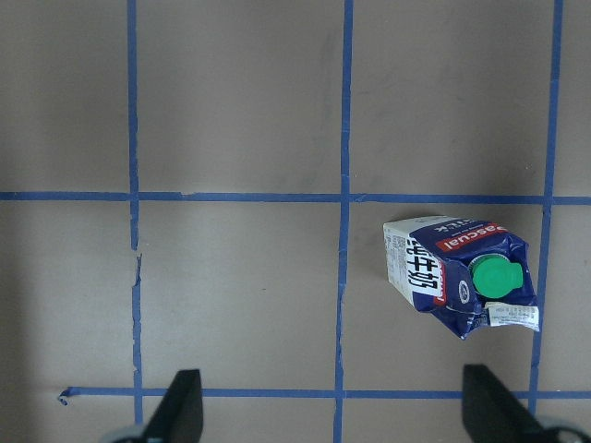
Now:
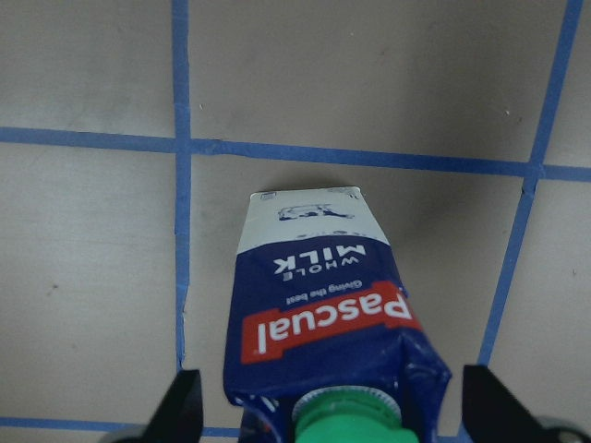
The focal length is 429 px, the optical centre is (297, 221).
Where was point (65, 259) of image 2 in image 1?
[272, 271]
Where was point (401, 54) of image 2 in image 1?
[463, 141]
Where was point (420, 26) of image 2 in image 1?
[472, 126]
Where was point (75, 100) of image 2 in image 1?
[288, 176]
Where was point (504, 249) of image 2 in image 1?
[538, 249]
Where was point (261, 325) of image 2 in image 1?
[445, 243]
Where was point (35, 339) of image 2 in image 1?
[247, 327]
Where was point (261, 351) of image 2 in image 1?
[450, 248]
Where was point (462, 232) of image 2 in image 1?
hidden
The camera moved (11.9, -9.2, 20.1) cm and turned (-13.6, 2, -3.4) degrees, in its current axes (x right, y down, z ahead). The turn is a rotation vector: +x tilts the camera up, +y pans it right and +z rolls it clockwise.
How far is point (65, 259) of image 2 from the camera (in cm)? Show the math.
In image 1: (272, 271)
Lens distortion: small
With the camera's turn undone = (272, 271) rotated by (13.6, -2, 3.4) degrees = (257, 167)
Disparity in x = 257 - 65 = 192 px
Pixels from centre = 257 - 297 = -40 px
Depth = (focal length * move right - pixels from centre * move ahead) / disparity = (429 * 11.9 - (-40) * 20.1) / 192 = (5105.1 - (-804)) / 192 = 5909.1 / 192 = 30.8 cm
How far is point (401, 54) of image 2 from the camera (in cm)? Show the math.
In image 1: (463, 141)
Lens distortion: small
With the camera's turn undone = (463, 141) rotated by (13.6, -2, 3.4) degrees = (465, 41)
Disparity in x = 465 - 401 = 64 px
Pixels from centre = 465 - 297 = 168 px
Depth = (focal length * move right - pixels from centre * move ahead) / disparity = (429 * 11.9 - 168 * 20.1) / 64 = (5105.1 - 3376.8) / 64 = 1728.3 / 64 = 27.0 cm
